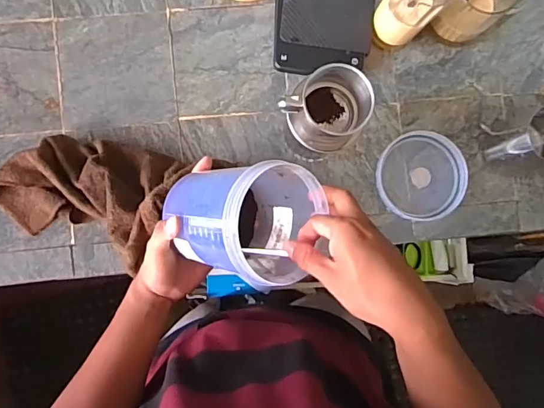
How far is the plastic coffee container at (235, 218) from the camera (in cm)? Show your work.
Endpoints: (162, 211), (328, 211)
True size ≈ 17.7 cm
Apparent size = 328 − 162 = 166 px
Focal length ≈ 440 px
Distance from the camera = focal length × true size / apparent size = 440 × 17.7 / 166 = 46.9 cm
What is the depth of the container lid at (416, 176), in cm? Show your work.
Endpoints: (375, 176), (469, 176)
True size ≈ 12.7 cm
Apparent size = 469 − 375 = 94 px
Distance from the camera = focal length × true size / apparent size = 440 × 12.7 / 94 = 59.4 cm
